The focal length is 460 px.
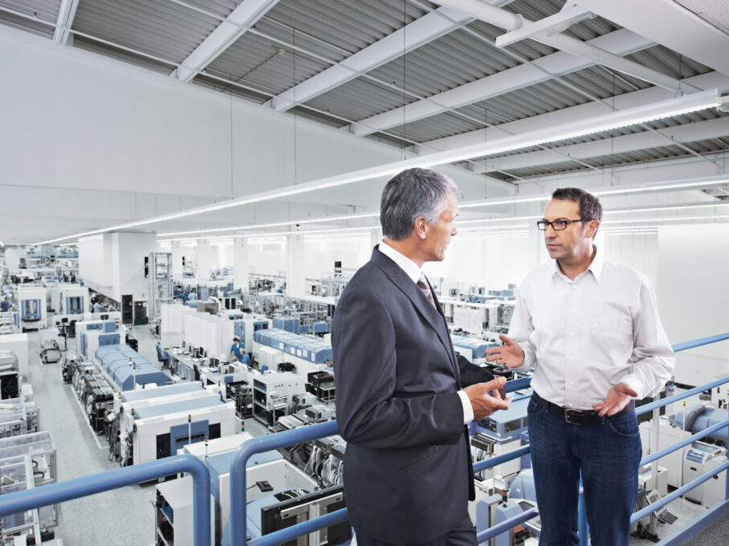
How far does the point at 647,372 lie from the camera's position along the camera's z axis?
1461 mm

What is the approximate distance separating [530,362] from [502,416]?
4.41m

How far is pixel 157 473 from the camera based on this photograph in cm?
110

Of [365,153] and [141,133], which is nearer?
[141,133]

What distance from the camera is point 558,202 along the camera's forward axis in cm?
161

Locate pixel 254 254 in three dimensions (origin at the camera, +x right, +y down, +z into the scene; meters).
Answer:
(-8.22, -1.37, 34.15)

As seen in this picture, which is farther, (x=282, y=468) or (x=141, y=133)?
(x=141, y=133)

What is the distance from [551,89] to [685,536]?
21.0 ft

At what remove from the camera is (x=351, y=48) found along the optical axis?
19.3ft

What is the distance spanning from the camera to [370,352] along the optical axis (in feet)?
3.01

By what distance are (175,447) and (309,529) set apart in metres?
5.64

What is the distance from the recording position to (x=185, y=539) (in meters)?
4.05

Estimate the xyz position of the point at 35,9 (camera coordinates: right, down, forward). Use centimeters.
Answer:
(-387, -311, 531)

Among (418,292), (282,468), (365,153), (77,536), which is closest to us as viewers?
(418,292)

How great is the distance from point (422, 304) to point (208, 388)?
25.5 feet

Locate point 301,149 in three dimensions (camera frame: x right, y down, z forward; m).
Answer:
(-1.16, -2.25, 8.45)

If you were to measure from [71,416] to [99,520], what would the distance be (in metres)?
4.39

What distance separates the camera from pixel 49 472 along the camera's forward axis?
5.26 m

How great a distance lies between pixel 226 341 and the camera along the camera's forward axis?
36.2ft

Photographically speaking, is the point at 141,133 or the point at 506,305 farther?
the point at 506,305

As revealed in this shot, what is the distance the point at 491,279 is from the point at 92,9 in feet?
70.3

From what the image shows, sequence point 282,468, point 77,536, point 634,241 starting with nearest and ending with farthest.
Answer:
point 282,468, point 77,536, point 634,241

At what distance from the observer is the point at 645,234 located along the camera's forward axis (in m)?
20.8
